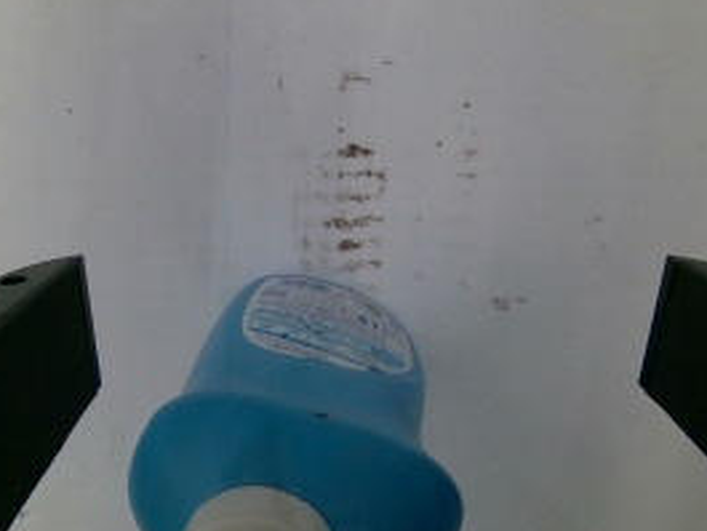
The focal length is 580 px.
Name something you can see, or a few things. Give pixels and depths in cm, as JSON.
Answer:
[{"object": "bottle", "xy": [313, 436], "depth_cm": 12.8}]

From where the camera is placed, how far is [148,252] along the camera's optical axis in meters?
0.280

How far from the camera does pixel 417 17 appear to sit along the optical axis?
0.864 feet

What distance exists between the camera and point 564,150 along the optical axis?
0.896 ft

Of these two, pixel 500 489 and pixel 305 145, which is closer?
pixel 305 145

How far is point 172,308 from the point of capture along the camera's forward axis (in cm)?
28.5

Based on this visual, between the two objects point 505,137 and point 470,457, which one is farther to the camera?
point 470,457

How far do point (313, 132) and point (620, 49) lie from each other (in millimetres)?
143

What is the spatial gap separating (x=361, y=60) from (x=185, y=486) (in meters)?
0.205

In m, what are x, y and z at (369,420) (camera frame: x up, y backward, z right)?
(-0.038, -0.143, 0.004)

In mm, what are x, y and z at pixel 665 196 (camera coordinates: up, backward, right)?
(32, -277, 144)

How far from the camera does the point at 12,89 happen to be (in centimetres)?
26.7

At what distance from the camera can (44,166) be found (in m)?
0.273

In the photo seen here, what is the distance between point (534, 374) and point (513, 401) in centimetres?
1.7

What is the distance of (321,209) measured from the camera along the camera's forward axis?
277mm

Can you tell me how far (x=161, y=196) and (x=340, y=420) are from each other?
18.2 centimetres

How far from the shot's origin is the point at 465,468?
0.988ft
